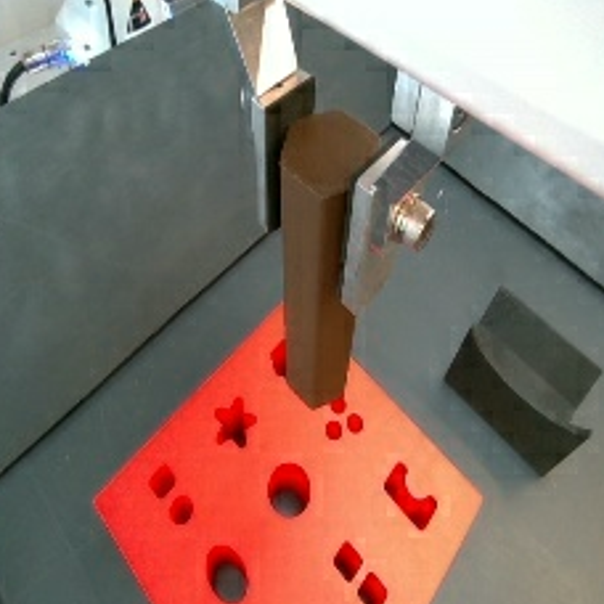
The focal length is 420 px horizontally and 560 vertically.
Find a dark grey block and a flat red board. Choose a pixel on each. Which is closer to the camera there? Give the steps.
Dark grey block: at (523, 372), depth ≈ 45.6 cm
Flat red board: at (295, 491), depth ≈ 38.8 cm
Comparison: 38.8 < 45.6
Closer to the camera: flat red board
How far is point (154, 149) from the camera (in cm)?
43.9
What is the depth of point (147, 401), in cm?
42.5
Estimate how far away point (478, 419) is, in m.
0.44
